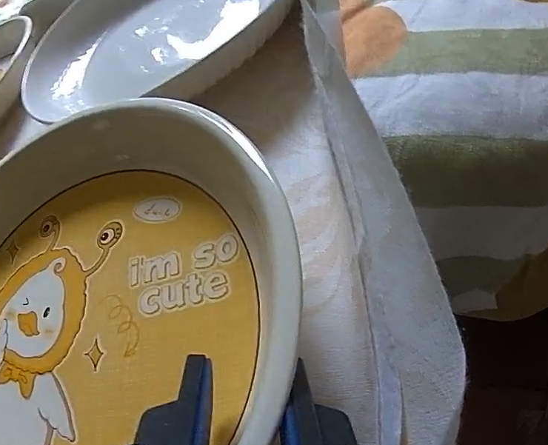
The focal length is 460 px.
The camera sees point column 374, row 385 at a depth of five inches.
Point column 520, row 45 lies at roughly sixteen inches from the camera.
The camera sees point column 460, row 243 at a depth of eighteen inches.
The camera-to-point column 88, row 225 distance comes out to seven inches.
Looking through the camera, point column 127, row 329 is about six inches away.
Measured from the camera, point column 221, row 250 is six inches away.
